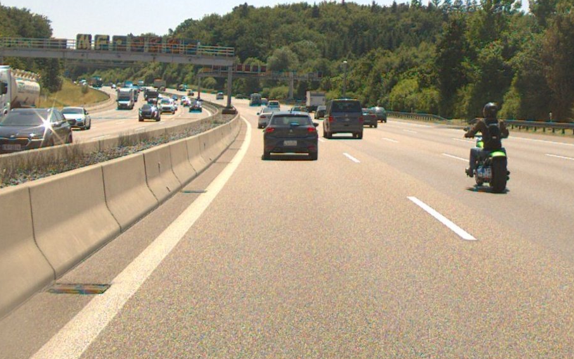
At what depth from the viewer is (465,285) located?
8.92 metres

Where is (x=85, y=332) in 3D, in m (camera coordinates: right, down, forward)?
(-1.38, 0.99, 7.12)

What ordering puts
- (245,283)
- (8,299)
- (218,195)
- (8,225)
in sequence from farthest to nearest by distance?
(218,195), (245,283), (8,225), (8,299)

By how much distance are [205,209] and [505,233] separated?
4745mm

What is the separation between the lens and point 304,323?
289 inches

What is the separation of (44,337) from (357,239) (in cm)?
563

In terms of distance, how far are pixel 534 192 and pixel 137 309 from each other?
1235cm

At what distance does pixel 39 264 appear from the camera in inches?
346

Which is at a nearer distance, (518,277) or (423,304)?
(423,304)

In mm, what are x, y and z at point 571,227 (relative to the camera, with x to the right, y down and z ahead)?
(3735, 604, 13384)

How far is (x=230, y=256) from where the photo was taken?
10.7 meters

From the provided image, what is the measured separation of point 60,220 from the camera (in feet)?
33.2

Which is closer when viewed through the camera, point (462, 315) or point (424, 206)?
point (462, 315)

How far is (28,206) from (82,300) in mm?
1252

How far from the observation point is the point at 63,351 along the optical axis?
6559 mm

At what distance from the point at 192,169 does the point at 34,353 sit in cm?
1597

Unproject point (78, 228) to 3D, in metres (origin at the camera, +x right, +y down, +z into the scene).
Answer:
(-2.14, 0.47, 10.67)

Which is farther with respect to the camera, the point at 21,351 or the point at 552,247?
the point at 552,247

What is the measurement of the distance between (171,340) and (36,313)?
1350mm

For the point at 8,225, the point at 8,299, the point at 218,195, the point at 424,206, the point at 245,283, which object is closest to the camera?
the point at 8,299

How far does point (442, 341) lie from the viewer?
6784mm

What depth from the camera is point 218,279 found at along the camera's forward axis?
924 centimetres

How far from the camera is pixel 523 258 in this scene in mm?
10459
